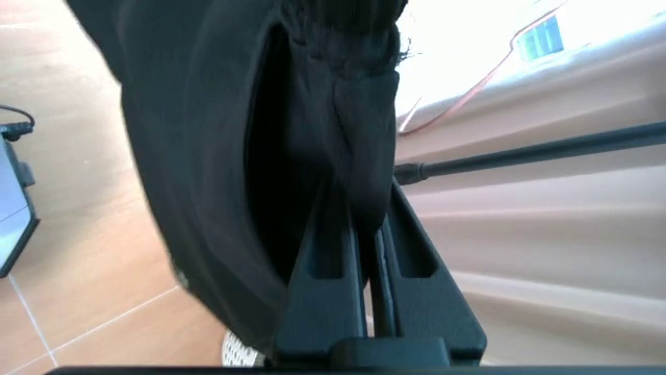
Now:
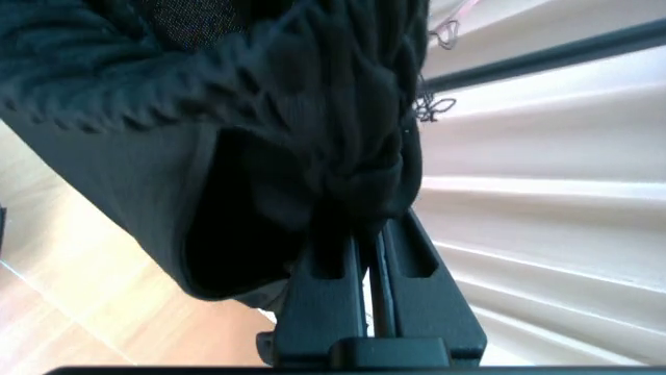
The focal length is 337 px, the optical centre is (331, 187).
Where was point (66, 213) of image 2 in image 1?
[85, 241]
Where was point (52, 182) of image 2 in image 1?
[88, 211]
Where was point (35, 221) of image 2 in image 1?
[56, 242]
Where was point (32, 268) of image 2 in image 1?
[34, 287]
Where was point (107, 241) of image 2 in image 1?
[111, 277]
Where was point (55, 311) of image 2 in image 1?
[35, 339]
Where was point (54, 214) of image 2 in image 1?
[75, 239]
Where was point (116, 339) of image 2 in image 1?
out of view
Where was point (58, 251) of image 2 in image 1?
[64, 276]
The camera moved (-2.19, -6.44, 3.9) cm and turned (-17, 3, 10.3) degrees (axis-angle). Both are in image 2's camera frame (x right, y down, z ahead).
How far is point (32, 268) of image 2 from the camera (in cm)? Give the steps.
Same point in image 1: (34, 287)
Lens distortion: too large to triangulate
Depth ≈ 85.9 cm
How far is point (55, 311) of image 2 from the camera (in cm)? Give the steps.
Same point in image 1: (35, 339)
Lens distortion: too large to triangulate
Depth ≈ 89.3 cm
